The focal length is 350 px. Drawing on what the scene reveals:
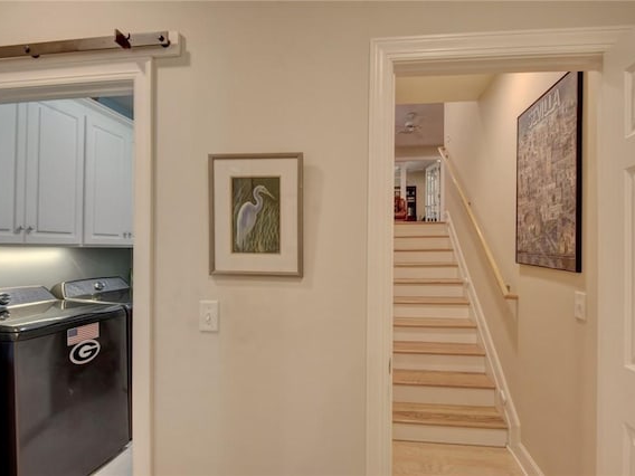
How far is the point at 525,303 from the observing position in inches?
86.7

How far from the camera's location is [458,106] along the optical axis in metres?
3.96

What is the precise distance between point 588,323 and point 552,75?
4.27ft

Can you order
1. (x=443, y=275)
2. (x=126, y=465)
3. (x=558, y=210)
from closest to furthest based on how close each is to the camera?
(x=558, y=210)
(x=126, y=465)
(x=443, y=275)

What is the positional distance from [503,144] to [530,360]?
60.7 inches

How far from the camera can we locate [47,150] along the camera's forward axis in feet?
7.50

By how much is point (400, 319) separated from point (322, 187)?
89.2 inches

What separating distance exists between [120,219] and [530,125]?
10.2ft

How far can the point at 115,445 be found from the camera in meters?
2.39

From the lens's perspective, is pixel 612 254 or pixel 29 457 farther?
pixel 29 457

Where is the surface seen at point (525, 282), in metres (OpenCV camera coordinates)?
(1.32, 0.28, 2.20)

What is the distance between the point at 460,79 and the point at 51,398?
11.3 feet

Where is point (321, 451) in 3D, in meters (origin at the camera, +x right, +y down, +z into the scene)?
(0.02, 0.81, 1.32)

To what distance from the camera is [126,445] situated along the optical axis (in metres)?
2.50

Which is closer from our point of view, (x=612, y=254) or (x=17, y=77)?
(x=612, y=254)

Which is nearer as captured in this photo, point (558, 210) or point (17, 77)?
point (17, 77)

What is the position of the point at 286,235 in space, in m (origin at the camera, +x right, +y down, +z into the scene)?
(-0.12, -0.01, 1.34)

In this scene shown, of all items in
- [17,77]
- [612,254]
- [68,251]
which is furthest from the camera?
[68,251]

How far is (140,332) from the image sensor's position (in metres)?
1.39

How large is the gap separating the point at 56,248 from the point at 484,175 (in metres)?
3.57

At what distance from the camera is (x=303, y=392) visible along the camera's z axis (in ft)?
4.40

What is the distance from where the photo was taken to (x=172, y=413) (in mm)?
1397

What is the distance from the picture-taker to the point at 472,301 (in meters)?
3.30
